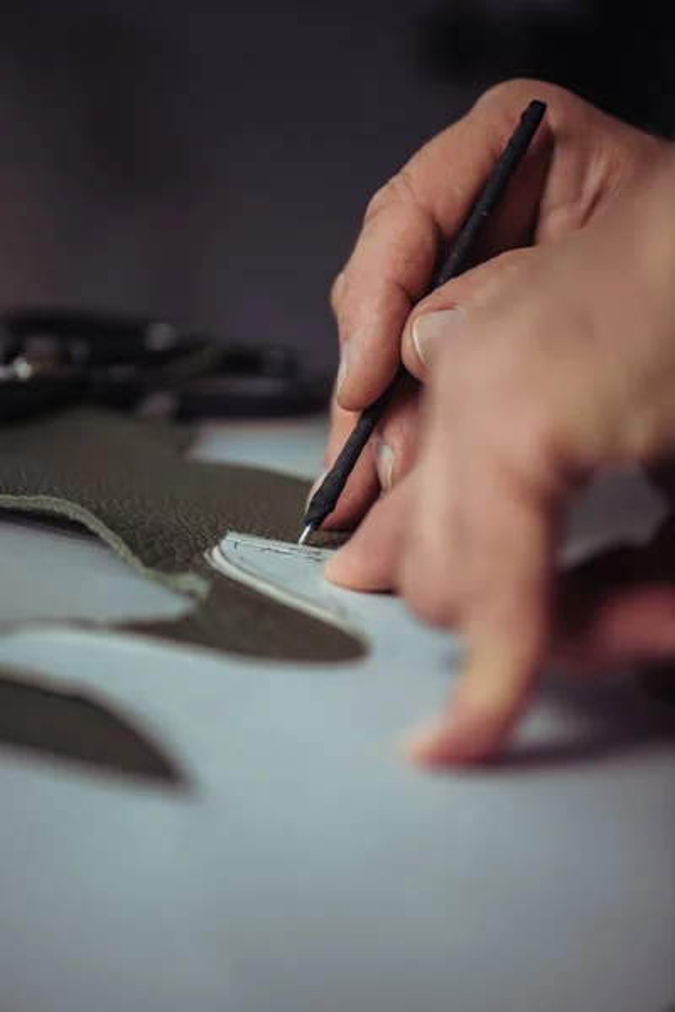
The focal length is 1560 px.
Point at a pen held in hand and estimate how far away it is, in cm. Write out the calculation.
Position in the image: (441, 279)
Edge pixels: (302, 542), (542, 103)
Span in pixels = sqrt((542 - 302)^2 + (542 - 103)^2) = 500 px
True span ≈ 12.5 cm
Depth = focal length * true span / span in pixels = 1560 * 12.5 / 500 = 39.0 cm
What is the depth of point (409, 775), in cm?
26.4
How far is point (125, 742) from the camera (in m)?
0.27
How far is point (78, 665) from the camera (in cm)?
28.1
